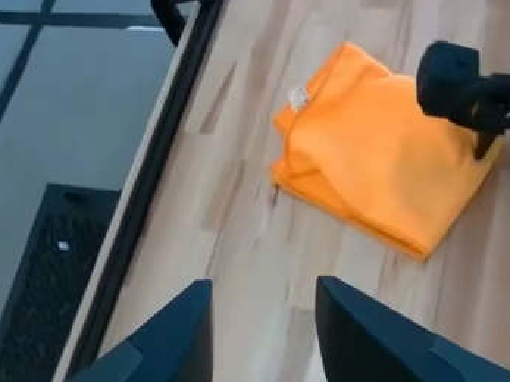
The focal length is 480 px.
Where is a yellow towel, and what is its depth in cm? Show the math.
Pixel: (378, 162)
Edges: (290, 98), (464, 205)
Span in the image = √((464 − 290)² + (205 − 98)²) = 204 px
Physical span ≈ 21.4 cm
Distance = focal length × physical span ÷ span in the image = 480 × 21.4 ÷ 204 = 50.4 cm
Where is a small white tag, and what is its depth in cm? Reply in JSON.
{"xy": [299, 99], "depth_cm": 53.4}
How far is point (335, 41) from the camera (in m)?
0.561
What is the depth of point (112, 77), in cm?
182.1
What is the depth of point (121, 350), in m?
0.070
